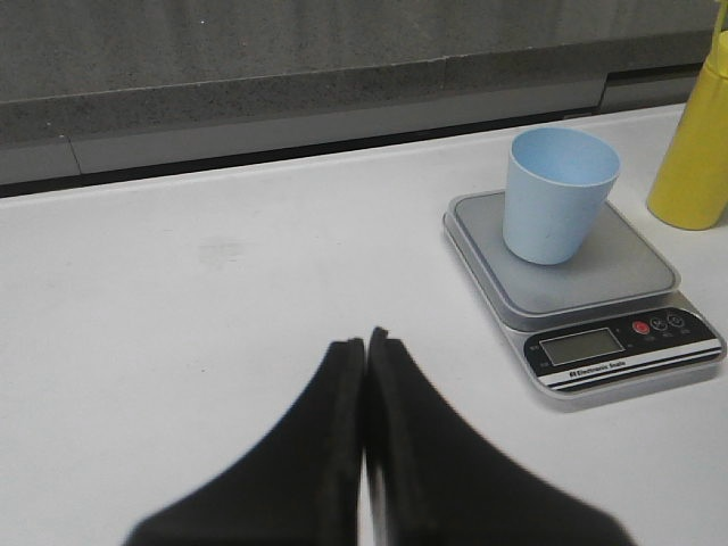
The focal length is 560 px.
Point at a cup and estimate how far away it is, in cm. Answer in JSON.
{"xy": [562, 170], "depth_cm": 42.8}
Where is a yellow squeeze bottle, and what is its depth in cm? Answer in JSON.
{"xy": [688, 196], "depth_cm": 49.6}
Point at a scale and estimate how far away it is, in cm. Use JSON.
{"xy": [600, 327], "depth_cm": 40.5}
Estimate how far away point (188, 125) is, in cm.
54.8
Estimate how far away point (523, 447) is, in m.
0.35
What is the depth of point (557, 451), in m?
0.35
